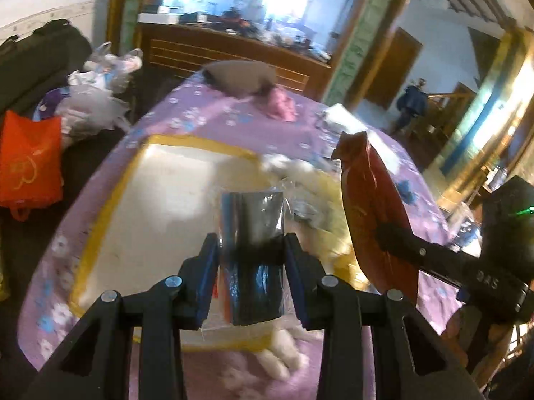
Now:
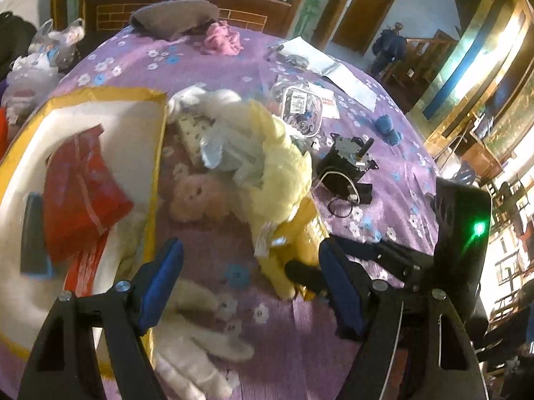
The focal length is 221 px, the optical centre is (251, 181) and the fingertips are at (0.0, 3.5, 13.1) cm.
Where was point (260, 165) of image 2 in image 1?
[327, 217]
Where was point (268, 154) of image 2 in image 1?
[334, 210]
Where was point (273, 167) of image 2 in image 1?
[339, 219]
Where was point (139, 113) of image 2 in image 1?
[234, 166]
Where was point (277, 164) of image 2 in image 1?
[342, 217]
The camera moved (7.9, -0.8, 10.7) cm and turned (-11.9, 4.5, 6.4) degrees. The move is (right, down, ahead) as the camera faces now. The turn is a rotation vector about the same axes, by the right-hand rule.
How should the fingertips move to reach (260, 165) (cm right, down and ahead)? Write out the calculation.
Same point in image 1: (327, 217)
Lens distortion: too large to triangulate
Estimated depth ~ 20.9 cm
Right of the camera = (x - centre x) * depth / focal length = (260 - 251) * 20.9 / 221 = 0.9 cm
Down from the camera = (y - centre y) * depth / focal length = (165 - 181) * 20.9 / 221 = -1.5 cm
From the fingertips = (right, down, depth) - fingertips = (0.9, -1.5, 20.9) - (0.0, 3.5, 13.1) = (0.9, -5.0, 7.8) cm
If I closed now, would that point be between the fingertips? no
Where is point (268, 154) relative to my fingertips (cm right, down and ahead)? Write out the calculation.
Same point in image 1: (334, 210)
Lens distortion: too large to triangulate
Estimated depth ~ 20.6 cm
Right of the camera = (x - centre x) * depth / focal length = (268 - 251) * 20.6 / 221 = 1.6 cm
Down from the camera = (y - centre y) * depth / focal length = (154 - 181) * 20.6 / 221 = -2.5 cm
From the fingertips = (right, down, depth) - fingertips = (1.6, -2.5, 20.6) - (0.0, 3.5, 13.1) = (1.6, -6.0, 7.5) cm
If I closed now, would that point be between the fingertips? no
